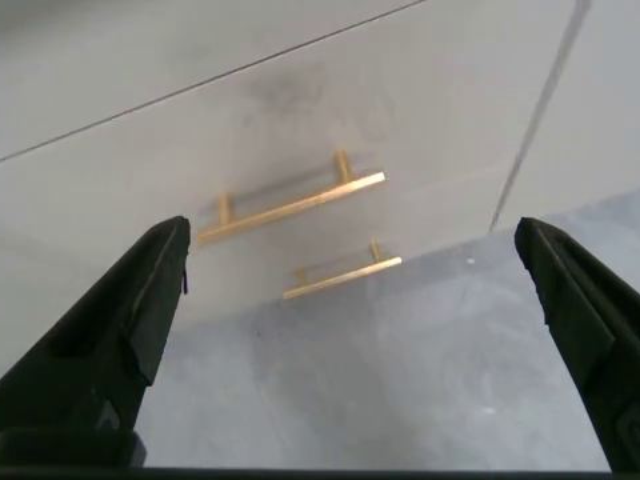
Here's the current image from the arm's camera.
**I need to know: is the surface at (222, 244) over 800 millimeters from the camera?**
no

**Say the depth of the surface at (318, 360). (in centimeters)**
It's about 76.3 centimeters away.

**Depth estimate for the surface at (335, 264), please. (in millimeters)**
Around 636 millimeters.

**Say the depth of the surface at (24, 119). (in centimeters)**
Estimated at 24.9 centimeters.

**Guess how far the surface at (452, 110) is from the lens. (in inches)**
The camera is 14.3 inches from the surface at (452, 110).

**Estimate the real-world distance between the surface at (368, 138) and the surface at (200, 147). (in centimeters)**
roughly 13.8 centimeters

